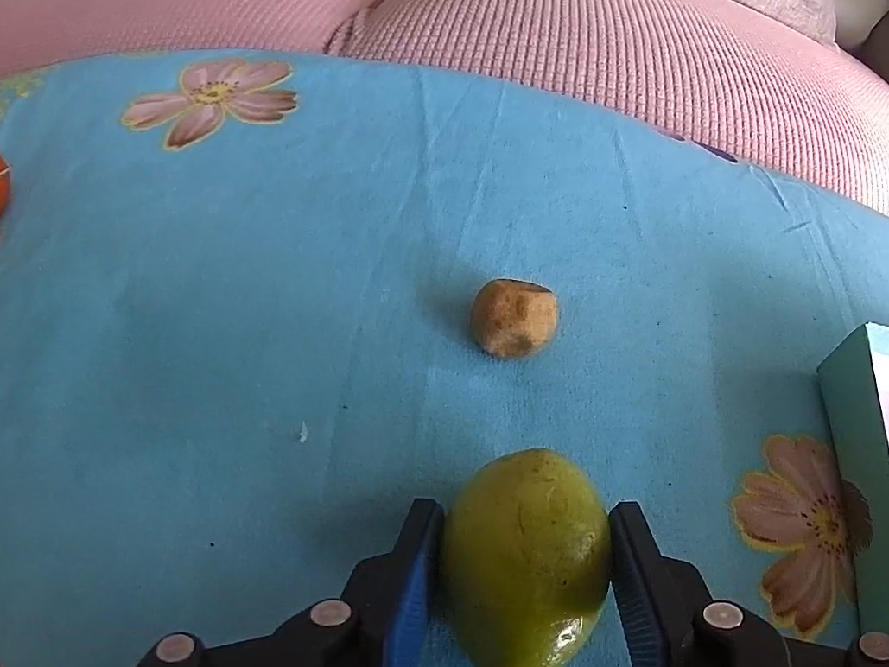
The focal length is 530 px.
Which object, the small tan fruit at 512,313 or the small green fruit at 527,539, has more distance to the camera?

small tan fruit

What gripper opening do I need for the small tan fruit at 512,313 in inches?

1.0

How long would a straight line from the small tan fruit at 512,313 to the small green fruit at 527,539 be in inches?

2.7

